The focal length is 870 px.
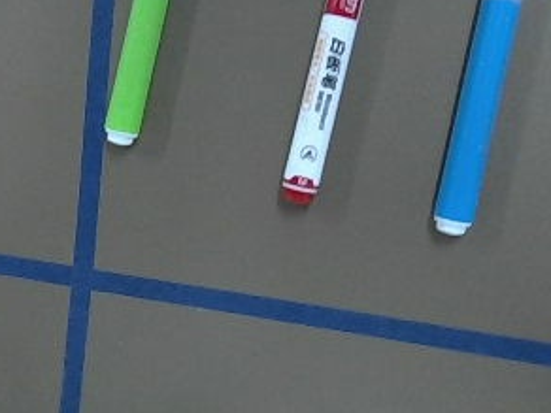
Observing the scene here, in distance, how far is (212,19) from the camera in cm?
34.6

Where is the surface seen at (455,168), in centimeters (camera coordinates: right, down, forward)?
(6.7, -1.4, 32.8)

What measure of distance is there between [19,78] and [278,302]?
0.144 m

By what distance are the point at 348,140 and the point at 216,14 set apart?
0.239 feet

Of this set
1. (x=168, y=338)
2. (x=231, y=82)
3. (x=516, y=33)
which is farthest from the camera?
(x=168, y=338)

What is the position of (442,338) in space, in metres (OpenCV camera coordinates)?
(0.067, 0.053, 0.352)

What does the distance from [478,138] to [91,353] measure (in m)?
0.188

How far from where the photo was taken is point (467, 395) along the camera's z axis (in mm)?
355

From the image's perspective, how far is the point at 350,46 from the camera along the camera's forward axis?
0.329m

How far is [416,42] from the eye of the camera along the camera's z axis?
334mm

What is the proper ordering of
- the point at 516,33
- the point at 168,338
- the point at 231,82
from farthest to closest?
the point at 168,338
the point at 231,82
the point at 516,33

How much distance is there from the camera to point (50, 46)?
36.0cm

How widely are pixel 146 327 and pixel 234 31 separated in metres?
0.131

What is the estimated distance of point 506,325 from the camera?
34.7 centimetres

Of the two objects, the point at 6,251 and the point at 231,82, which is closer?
the point at 231,82

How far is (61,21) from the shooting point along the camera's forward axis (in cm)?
35.7

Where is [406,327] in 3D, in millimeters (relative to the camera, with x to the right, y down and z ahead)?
(53, 49, 354)

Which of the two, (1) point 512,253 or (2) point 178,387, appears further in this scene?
(2) point 178,387

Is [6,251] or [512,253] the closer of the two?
[512,253]

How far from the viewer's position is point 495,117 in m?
0.328

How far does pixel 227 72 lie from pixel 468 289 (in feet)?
0.424

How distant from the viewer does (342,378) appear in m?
0.363

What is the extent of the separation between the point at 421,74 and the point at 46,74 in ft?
0.509
